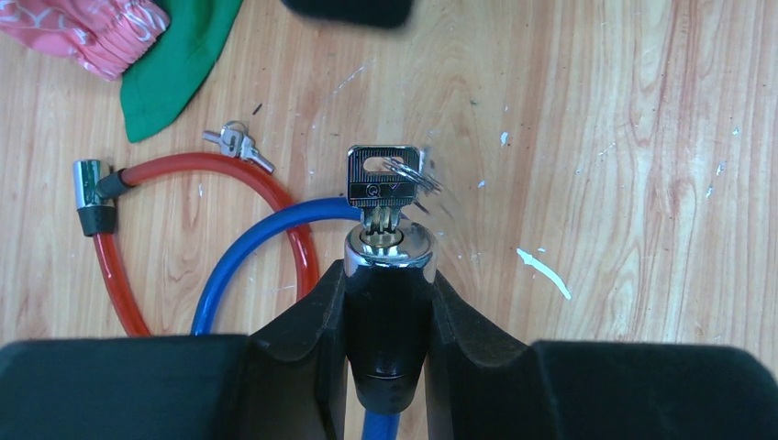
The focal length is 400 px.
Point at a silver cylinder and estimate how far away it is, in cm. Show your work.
Location: (406, 249)
Opposite edges: (345, 245), (437, 252)
Apparent span = sqrt((437 - 345)^2 + (252 - 245)^2) = 92 px
Actual span: about 2.4 cm
Depth = focal length * actual span / apparent span = 400 * 2.4 / 92 = 10.4 cm
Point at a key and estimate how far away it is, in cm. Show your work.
Location: (382, 192)
Opposite edges: (383, 146), (383, 232)
Apparent span = 232 - 146 = 86 px
Actual span: about 2.2 cm
Depth = focal length * actual span / apparent span = 400 * 2.2 / 86 = 10.2 cm
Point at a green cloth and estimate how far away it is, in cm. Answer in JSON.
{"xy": [163, 78], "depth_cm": 30.2}
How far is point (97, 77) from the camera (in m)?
0.34
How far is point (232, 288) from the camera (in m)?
0.27
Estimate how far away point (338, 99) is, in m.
0.25
